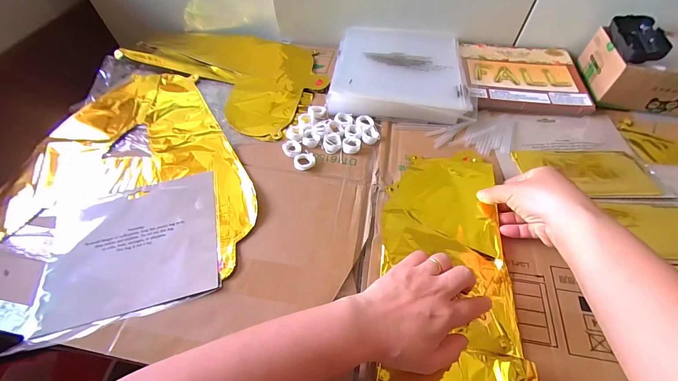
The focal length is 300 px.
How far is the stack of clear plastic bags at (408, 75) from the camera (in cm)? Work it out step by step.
Edge pixels: (327, 92), (473, 107)
Physical size ≈ 25.1 cm
Size in the image = sqrt((473 - 327)^2 + (107 - 92)^2) = 147 px
Distance from the camera = focal length * physical size / size in the image = 300 * 25.1 / 147 = 51.2 cm
